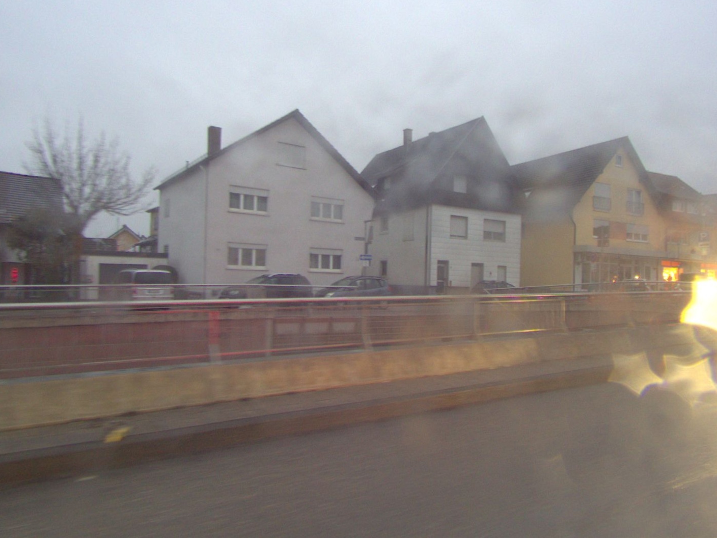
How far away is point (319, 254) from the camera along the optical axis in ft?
93.2

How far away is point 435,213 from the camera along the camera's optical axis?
112 ft

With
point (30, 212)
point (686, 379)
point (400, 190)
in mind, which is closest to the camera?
point (686, 379)

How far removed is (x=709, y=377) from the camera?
24.6 ft

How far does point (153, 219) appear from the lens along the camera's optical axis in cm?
3538

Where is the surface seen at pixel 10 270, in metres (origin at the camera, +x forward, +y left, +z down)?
(29.83, 21.24, 0.11)

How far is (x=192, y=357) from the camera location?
13248 mm

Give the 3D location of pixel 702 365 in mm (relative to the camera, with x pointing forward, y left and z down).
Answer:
(8391, -5609, 1511)

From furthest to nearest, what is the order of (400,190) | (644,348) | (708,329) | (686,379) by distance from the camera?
(400,190) > (708,329) > (644,348) > (686,379)

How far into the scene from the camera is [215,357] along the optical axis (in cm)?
1361

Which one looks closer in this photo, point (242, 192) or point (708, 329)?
point (708, 329)

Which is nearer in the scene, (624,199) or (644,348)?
(644,348)

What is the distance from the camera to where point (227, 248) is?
25513 millimetres

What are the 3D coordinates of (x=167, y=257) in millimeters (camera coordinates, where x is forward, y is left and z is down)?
(29977, 11613, -677)

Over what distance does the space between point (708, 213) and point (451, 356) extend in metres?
29.9

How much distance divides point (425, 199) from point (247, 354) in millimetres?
22469

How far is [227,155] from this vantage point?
24952mm

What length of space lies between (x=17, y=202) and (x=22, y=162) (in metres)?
20.2

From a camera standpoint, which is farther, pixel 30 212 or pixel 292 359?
pixel 30 212

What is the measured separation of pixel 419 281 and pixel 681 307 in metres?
23.9

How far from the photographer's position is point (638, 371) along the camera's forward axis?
25.7ft

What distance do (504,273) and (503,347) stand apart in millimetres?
31332

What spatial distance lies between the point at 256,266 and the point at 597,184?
96.1 feet
